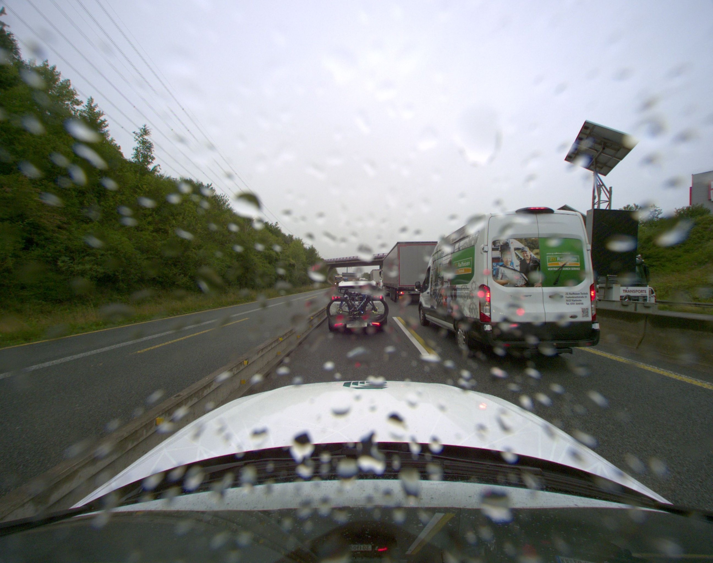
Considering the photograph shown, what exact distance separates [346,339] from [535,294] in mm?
4306

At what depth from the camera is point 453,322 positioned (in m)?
5.68

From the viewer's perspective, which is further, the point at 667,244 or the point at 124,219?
the point at 667,244

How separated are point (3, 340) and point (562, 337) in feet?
21.2

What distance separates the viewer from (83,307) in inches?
473

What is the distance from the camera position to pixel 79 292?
39.0 feet

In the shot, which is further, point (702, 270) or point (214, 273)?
point (702, 270)

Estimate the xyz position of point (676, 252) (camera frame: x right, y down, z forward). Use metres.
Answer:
(33.76, -2.87, 28.60)

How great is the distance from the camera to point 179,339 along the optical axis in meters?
7.32

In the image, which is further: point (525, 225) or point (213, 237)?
point (213, 237)

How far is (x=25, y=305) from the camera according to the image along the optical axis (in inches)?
384

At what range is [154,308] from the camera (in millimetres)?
13953

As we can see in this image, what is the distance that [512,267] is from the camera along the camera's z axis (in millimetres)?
4459

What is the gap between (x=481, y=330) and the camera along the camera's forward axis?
4610 mm

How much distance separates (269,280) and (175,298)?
19.6 meters

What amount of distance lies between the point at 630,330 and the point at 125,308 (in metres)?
17.3

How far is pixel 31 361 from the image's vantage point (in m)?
2.27

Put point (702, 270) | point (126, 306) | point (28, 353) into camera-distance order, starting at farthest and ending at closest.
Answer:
point (702, 270), point (126, 306), point (28, 353)

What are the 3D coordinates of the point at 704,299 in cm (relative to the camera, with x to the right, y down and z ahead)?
(2549, 141, 1984)

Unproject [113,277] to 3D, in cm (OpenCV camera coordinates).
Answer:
(-1356, -12, 1460)

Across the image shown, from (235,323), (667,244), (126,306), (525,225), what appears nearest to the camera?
(525,225)

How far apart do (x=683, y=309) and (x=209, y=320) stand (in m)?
31.5

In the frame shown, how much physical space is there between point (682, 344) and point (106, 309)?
64.5ft
